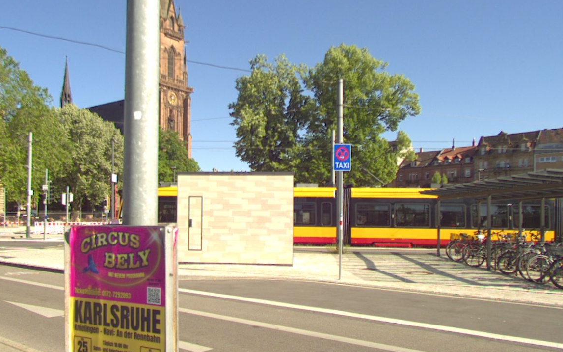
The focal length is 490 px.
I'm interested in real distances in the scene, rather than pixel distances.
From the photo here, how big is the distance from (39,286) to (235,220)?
20.9 feet

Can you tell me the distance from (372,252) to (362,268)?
5.45m

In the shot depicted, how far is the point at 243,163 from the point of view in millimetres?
57424

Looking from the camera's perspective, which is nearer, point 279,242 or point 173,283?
point 173,283

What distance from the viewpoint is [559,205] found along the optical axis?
27157 millimetres

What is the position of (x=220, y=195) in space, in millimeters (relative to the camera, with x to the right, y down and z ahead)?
(-1921, 586, 15276)

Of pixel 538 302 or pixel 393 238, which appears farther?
pixel 393 238

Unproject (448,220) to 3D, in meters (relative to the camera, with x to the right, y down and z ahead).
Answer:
(9.24, 2.45, 28.59)

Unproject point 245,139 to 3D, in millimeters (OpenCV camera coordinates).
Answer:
(-3985, -3936, 54115)

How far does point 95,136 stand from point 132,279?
55682mm

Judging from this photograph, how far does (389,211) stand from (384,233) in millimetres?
1207

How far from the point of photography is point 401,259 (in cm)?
1886

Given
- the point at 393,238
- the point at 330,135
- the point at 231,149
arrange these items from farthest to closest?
the point at 231,149 → the point at 330,135 → the point at 393,238

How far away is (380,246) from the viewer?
2669 centimetres

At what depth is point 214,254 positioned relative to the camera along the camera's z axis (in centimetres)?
1512

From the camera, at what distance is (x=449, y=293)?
10.1 metres

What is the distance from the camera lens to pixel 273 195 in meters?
15.3

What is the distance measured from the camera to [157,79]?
261cm

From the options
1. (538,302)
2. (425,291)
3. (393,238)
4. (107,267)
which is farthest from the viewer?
(393,238)

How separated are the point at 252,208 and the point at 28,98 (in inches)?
1923

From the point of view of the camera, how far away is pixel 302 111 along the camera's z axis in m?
54.6

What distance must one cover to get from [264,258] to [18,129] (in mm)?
47445
